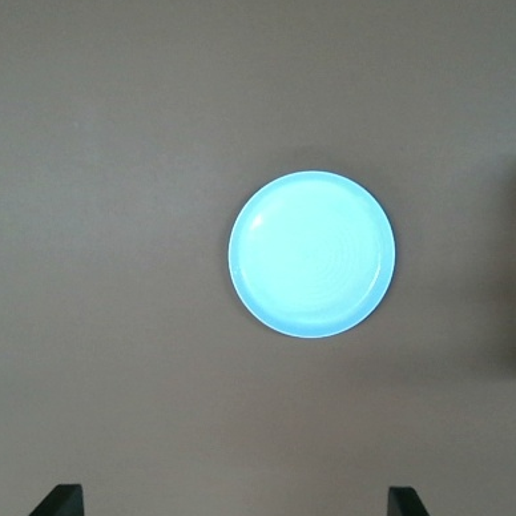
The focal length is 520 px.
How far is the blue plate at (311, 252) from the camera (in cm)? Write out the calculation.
Actual size ~ 18.5 cm
Edge pixels: (311, 172), (311, 337)
Apparent size = 337 - 172 = 165 px
Distance = focal length * actual size / apparent size = 520 * 18.5 / 165 = 58.3 cm
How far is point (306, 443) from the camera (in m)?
0.632
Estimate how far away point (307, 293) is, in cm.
59.7
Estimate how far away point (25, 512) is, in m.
0.669
